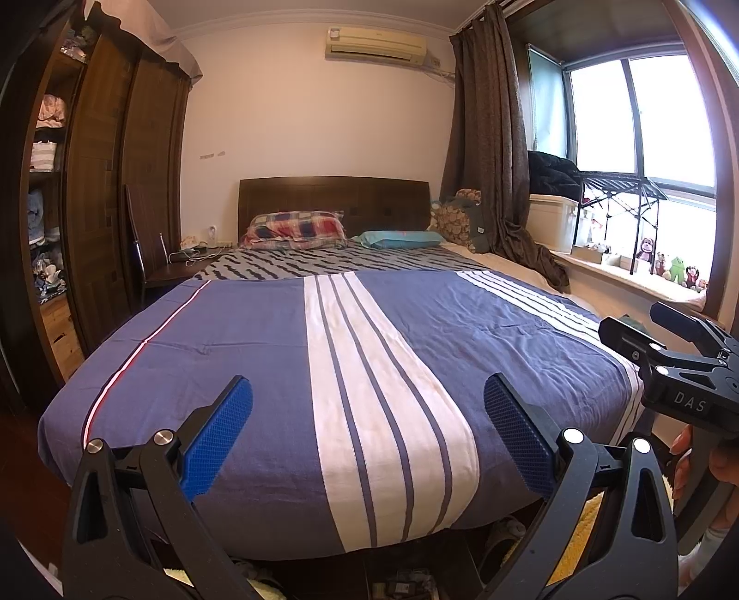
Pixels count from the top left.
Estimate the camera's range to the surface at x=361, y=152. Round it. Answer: Maybe 2.0 m.
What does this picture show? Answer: It shows a bedroom with a neatly covered bed, viewed from behind a gripper's open jaws.
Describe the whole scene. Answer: A bedroom is seen through a wide-angle lens, with a large bed in the middle under a blue cover with white stripes. A dark wooden wardrobe stands on the left, and a bright window with a brown curtain is on the right. Black gripper jaws with blue pads reach in from the bottom, and part of another gripper is at the right edge.
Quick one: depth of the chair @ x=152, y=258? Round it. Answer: The camera is 1.4 m from the chair @ x=152, y=258.
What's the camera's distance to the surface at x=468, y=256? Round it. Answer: That's 1.6 m.
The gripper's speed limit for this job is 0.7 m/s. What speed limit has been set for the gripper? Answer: The gripper's speed limit is 0.7 m/s.
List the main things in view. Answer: Bed, pillows, wardrobe, chair, curtain, window, air conditioner, toys, grippers
